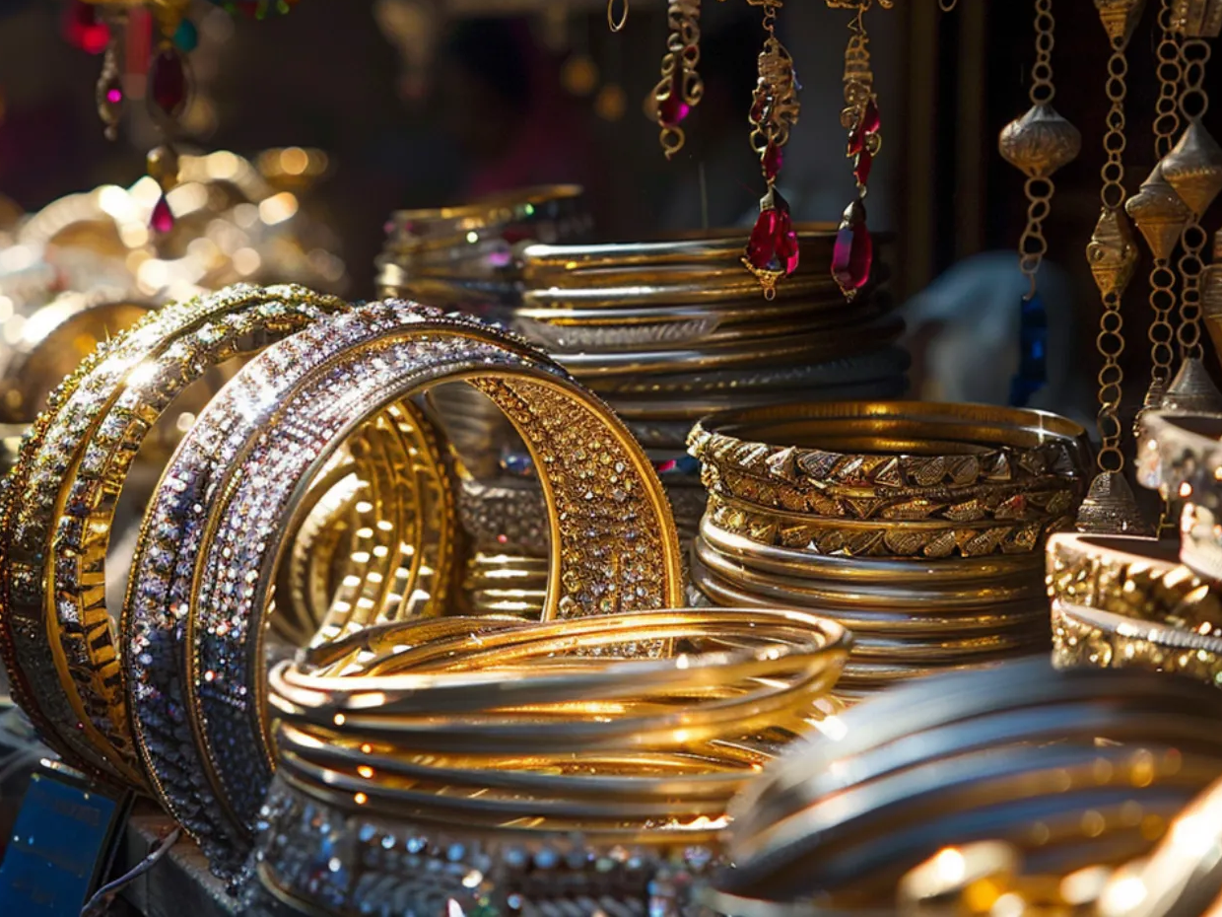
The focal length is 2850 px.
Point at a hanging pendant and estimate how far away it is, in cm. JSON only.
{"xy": [680, 46], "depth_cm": 53.4}
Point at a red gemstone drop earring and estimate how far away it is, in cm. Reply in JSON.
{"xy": [767, 145], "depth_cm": 52.6}
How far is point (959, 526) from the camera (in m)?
0.499
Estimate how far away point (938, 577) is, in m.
0.501
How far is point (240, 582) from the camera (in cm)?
48.4
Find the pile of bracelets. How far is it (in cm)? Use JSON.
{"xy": [892, 524], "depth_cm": 49.9}
